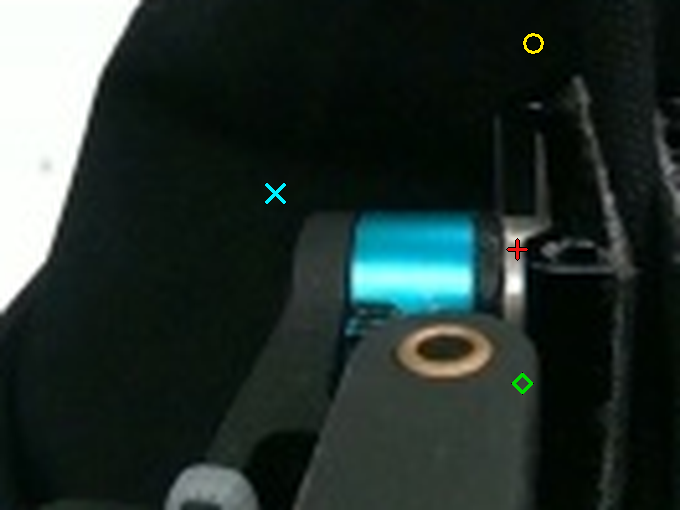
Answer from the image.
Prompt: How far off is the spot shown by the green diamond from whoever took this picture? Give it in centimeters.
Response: 6.8cm

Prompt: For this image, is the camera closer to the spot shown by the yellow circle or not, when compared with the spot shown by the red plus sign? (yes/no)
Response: no

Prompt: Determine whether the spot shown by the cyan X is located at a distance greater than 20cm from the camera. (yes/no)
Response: no

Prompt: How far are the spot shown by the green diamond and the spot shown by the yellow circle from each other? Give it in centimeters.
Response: 6.5cm

